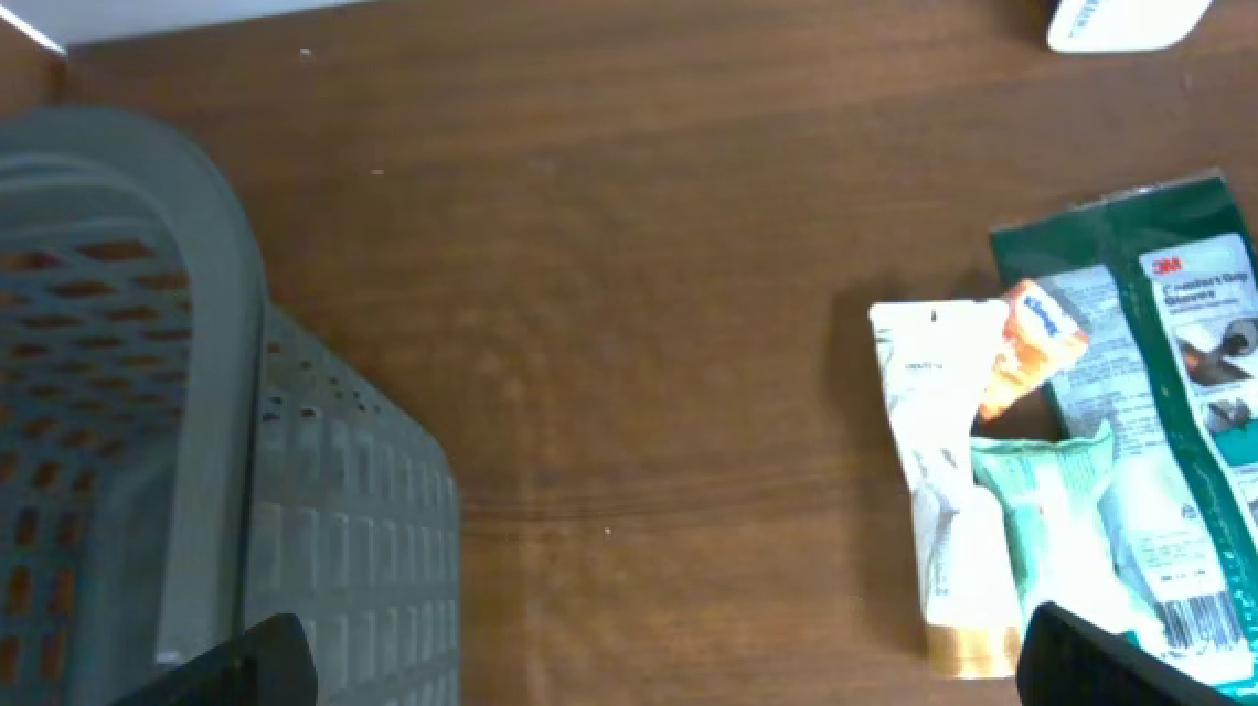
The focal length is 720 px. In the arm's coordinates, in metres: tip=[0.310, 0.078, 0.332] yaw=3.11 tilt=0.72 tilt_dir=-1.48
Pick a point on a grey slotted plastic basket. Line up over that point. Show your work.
Grey slotted plastic basket: pixel (210, 488)
Going straight down, the gripper lands at: (732, 603)
Gap right in the image ≈ -0.116 m
Gap up in the image ≈ 0.030 m
Image right, in the arm's axes = (cos(yaw), sin(yaw)) = (cos(3.11), sin(3.11)) = (-1.000, 0.032)
Image up, in the arm's axes = (-sin(yaw), cos(yaw)) = (-0.032, -1.000)
Move = gap right × image right + gap up × image up = -0.116 × (-1.000, 0.032) + 0.030 × (-0.032, -1.000) = (0.115, -0.034) m
Target = tip + move = (0.310, 0.078) + (0.115, -0.034) = (0.425, 0.044) m
Length of the move = √(0.115² + (-0.034)²) = 0.120 m
Lined up before the move (within 0.02 m)? 0.120 ≥ 0.02, so no
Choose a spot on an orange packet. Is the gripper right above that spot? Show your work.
Orange packet: pixel (1045, 338)
Going straight down, the gripper lands at: (732, 603)
Gap right in the image ≈ 0.182 m
Gap up in the image ≈ 0.148 m
Image right, in the arm's axes = (cos(yaw), sin(yaw)) = (cos(3.11), sin(3.11)) = (-1.000, 0.032)
Image up, in the arm's axes = (-sin(yaw), cos(yaw)) = (-0.032, -1.000)
Move = gap right × image right + gap up × image up = 0.182 × (-1.000, 0.032) + 0.148 × (-0.032, -1.000) = (-0.187, -0.142) m
Target = tip + move = (0.310, 0.078) + (-0.187, -0.142) = (0.123, -0.064) m
Length of the move = √((-0.187)² + (-0.142)²) = 0.235 m
Lined up (within 0.02 m)? 0.235 ≥ 0.02, so no
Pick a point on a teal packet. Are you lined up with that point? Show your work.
Teal packet: pixel (1230, 517)
Going straight down, the gripper lands at: (732, 603)
Gap right in the image ≈ 0.274 m
Gap up in the image ≈ 0.047 m
Image right, in the arm's axes = (cos(yaw), sin(yaw)) = (cos(3.11), sin(3.11)) = (-1.000, 0.032)
Image up, in the arm's axes = (-sin(yaw), cos(yaw)) = (-0.032, -1.000)
Move = gap right × image right + gap up × image up = 0.274 × (-1.000, 0.032) + 0.047 × (-0.032, -1.000) = (-0.276, -0.038) m
Target = tip + move = (0.310, 0.078) + (-0.276, -0.038) = (0.034, 0.040) m
Length of the move = √((-0.276)² + (-0.038)²) = 0.279 m
Lined up (within 0.02 m)? 0.279 ≥ 0.02, so no
